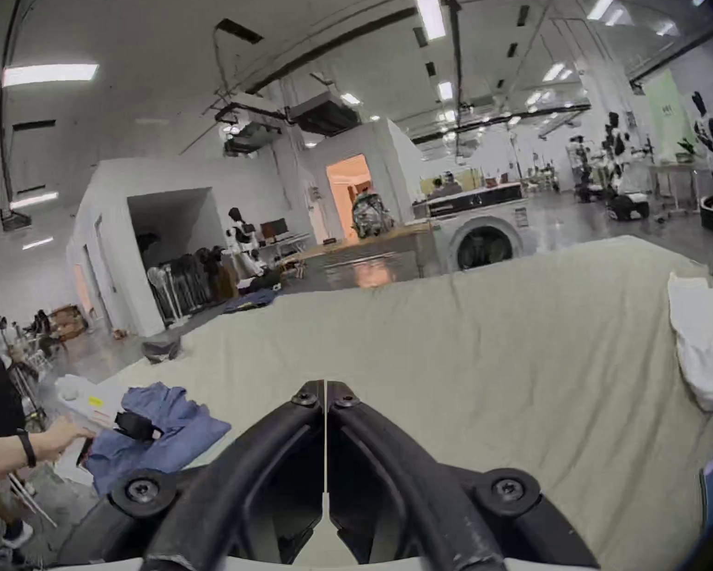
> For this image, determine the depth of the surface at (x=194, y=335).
about 100.3 cm
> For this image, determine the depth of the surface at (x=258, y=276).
about 399.9 cm
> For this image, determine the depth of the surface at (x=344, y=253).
about 152.2 cm
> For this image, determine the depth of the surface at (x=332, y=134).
about 612.8 cm
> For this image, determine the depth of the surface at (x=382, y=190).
about 636.3 cm
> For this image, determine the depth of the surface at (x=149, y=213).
about 440.8 cm
